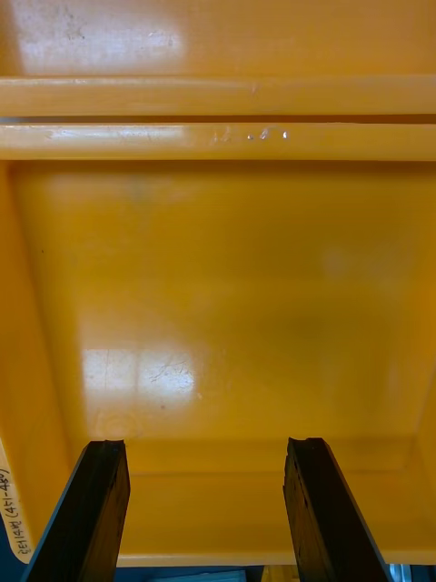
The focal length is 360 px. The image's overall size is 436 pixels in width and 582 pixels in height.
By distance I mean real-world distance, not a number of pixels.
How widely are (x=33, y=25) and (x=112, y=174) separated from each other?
0.085 metres

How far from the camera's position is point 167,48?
195mm

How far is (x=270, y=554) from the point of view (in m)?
0.260

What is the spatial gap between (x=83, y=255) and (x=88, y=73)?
10.9cm

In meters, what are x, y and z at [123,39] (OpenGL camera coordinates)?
(-0.047, 0.133, -0.193)

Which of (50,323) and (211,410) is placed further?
(211,410)

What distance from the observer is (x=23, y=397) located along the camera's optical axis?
239 millimetres

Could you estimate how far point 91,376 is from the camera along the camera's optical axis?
276mm

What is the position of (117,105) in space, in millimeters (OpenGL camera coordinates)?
(-38, 73, -146)

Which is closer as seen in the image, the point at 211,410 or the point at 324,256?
the point at 324,256

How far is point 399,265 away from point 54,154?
0.222 meters

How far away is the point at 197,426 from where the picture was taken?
0.967ft

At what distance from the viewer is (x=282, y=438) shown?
30.0 centimetres

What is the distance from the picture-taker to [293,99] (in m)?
0.146

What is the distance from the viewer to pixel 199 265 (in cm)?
24.2

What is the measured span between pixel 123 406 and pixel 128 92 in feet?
0.752

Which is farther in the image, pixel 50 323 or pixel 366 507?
pixel 366 507
